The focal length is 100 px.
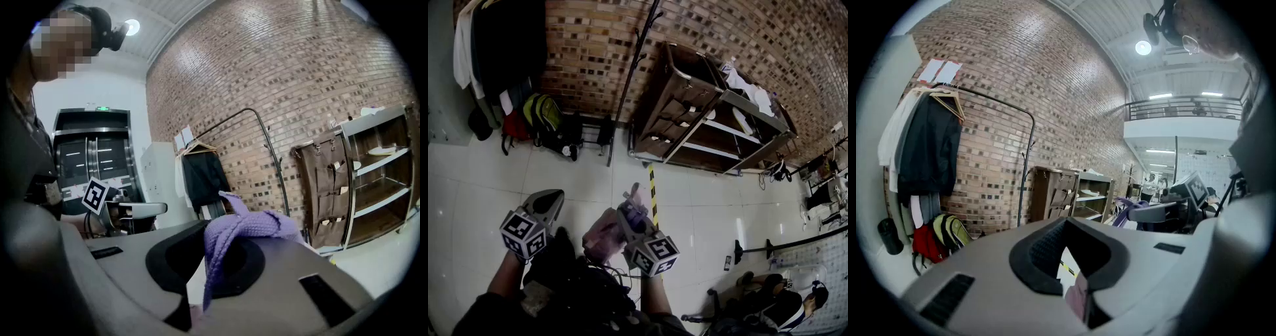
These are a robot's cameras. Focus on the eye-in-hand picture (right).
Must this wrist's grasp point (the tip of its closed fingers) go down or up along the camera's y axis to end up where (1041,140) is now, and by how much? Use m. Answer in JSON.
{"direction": "up", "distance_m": 0.409}

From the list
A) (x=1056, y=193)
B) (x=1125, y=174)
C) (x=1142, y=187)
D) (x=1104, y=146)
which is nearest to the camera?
(x=1056, y=193)

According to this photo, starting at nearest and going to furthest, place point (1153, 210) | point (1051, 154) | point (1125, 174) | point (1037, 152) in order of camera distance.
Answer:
1. point (1153, 210)
2. point (1037, 152)
3. point (1051, 154)
4. point (1125, 174)

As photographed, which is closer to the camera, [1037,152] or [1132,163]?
[1037,152]

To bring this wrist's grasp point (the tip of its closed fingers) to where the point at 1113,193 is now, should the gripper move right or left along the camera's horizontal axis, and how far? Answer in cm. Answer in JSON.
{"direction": "right", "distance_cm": 81.4}

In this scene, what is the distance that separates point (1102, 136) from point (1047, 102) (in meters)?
1.497

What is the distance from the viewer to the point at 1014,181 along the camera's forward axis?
3.432 feet

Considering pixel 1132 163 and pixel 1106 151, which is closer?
pixel 1106 151

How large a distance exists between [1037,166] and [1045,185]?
269mm

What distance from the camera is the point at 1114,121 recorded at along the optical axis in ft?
8.614

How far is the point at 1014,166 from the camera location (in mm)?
1032

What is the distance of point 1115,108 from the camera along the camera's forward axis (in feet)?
8.784

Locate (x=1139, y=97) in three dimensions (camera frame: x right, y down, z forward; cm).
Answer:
(398.2, -387.1, 402.1)

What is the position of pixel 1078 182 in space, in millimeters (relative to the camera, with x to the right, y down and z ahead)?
(131, 157, 1035)

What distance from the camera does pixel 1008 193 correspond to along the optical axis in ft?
3.317

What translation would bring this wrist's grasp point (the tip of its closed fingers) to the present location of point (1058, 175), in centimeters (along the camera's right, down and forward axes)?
(-8.9, 1.8, 81.5)

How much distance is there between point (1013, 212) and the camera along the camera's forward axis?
106.5cm

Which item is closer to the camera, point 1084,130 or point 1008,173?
point 1008,173

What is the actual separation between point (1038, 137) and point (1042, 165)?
36.2 cm

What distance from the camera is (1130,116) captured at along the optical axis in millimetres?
3259

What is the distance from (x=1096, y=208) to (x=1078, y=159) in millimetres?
914

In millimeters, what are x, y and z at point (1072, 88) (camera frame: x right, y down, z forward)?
(113, -1389, 1468)

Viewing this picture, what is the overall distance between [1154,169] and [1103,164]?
4.848 metres

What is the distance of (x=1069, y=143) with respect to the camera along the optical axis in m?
1.537

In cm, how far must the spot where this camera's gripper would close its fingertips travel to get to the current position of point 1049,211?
89.8

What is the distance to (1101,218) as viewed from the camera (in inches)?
58.74

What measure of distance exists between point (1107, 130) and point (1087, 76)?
135.6 cm
